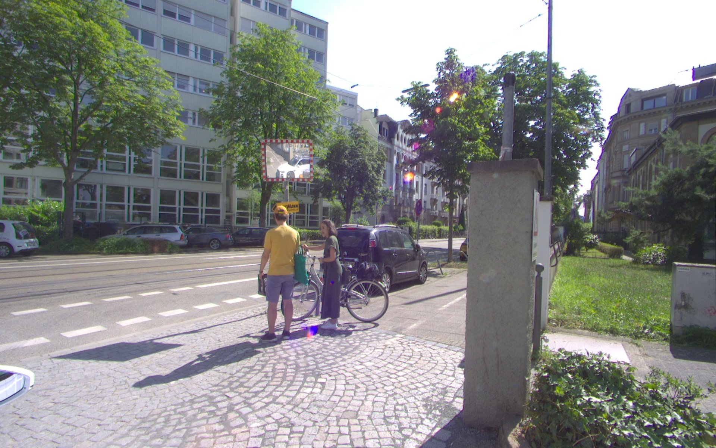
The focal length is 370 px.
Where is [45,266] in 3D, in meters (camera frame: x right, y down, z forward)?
(-10.05, 1.10, 11.76)

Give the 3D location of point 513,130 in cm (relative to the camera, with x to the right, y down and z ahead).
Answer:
(123, -77, 290)

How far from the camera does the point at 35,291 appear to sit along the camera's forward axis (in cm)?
774

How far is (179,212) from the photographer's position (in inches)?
1239

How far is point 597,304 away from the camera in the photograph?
21.0 feet

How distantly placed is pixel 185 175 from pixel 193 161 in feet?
4.44

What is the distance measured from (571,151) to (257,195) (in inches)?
1140

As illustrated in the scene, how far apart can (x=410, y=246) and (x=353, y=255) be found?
7.65ft

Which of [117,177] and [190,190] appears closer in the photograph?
[117,177]

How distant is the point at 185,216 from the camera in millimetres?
31739

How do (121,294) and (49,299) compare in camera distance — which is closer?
(49,299)

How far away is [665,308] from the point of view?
666cm

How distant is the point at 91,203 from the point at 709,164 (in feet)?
122

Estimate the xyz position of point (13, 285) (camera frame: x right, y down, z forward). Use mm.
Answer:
(-7864, 1190, 8339)

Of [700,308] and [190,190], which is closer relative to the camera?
[700,308]

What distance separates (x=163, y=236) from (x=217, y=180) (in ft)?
45.6

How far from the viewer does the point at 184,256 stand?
17265 millimetres

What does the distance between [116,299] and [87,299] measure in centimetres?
54

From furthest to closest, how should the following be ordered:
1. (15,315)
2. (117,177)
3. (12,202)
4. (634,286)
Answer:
(117,177) → (12,202) → (634,286) → (15,315)

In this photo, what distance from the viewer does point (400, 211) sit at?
6152 cm

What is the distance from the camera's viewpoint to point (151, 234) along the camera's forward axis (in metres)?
20.2

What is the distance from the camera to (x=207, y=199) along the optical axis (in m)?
32.7

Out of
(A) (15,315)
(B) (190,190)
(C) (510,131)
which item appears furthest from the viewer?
(B) (190,190)
